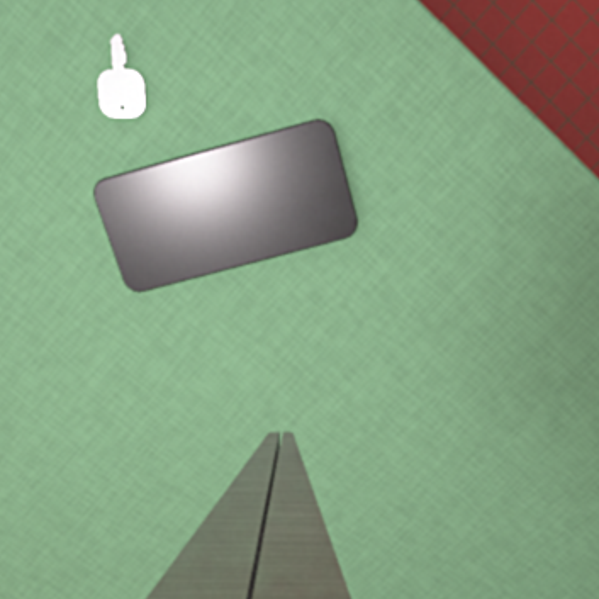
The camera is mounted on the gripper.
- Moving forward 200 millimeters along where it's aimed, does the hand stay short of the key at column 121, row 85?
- yep
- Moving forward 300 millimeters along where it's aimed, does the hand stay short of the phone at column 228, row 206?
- nope
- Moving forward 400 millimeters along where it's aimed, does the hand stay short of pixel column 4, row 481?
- nope
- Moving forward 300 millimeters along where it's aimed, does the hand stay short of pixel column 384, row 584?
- nope
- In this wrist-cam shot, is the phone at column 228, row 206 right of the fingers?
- nope
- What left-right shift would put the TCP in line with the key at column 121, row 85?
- left: 117 millimeters
